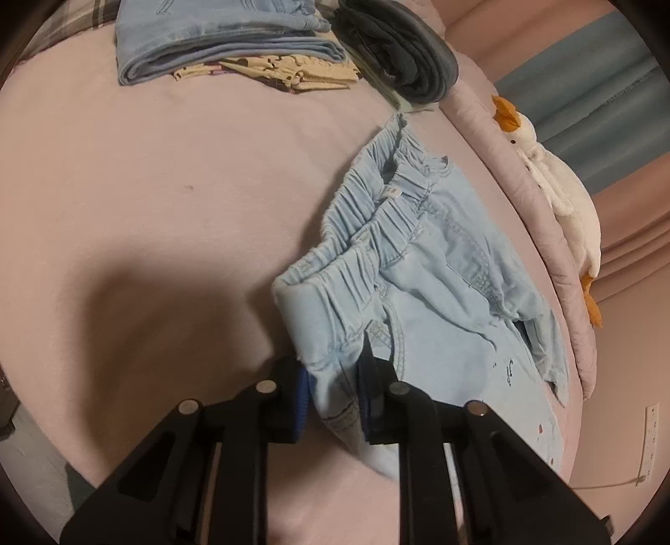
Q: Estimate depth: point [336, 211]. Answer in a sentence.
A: The distance from the camera to point [336, 211] is 13.6 cm.
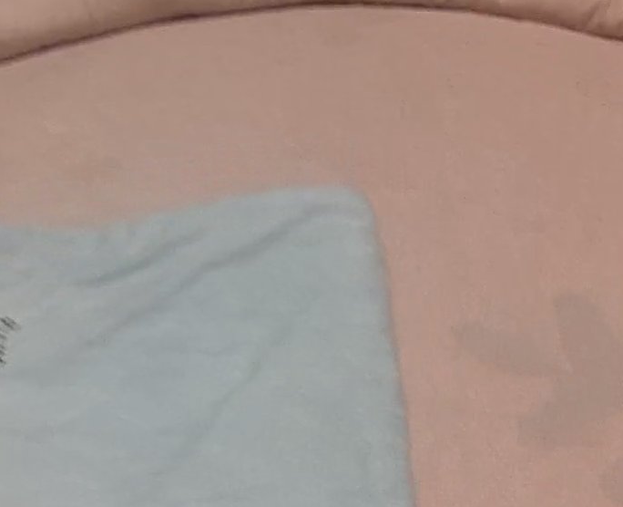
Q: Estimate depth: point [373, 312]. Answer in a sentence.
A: The distance from the camera to point [373, 312] is 20.9 cm.
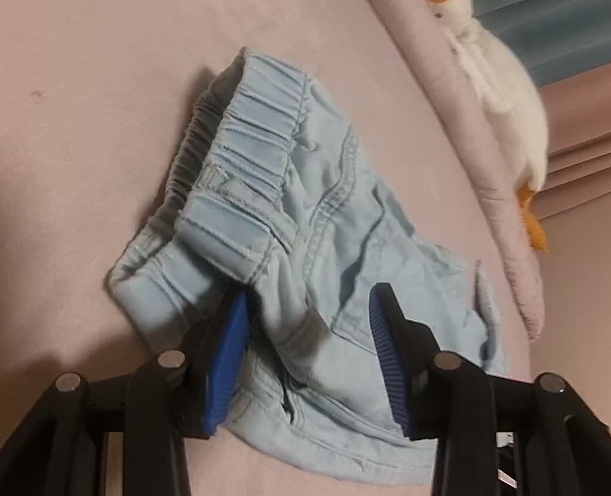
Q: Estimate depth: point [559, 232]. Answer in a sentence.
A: The distance from the camera to point [559, 232] is 147.5 cm.
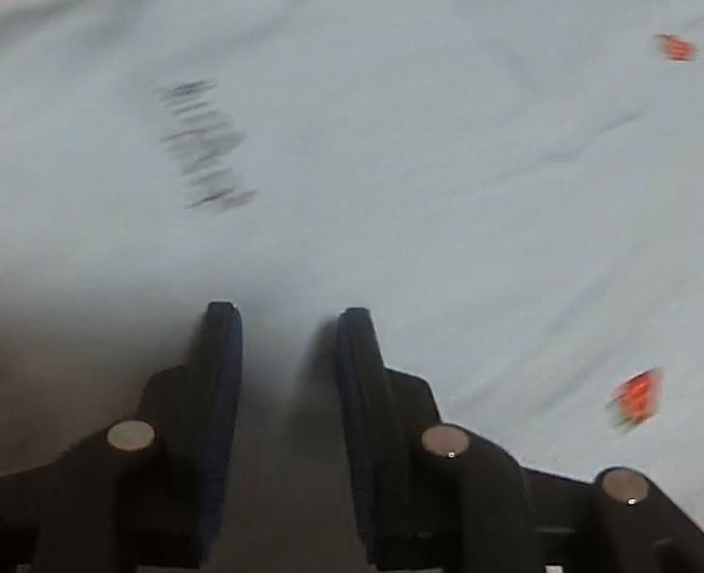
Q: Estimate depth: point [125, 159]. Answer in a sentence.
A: The distance from the camera to point [125, 159] is 12.0 cm.
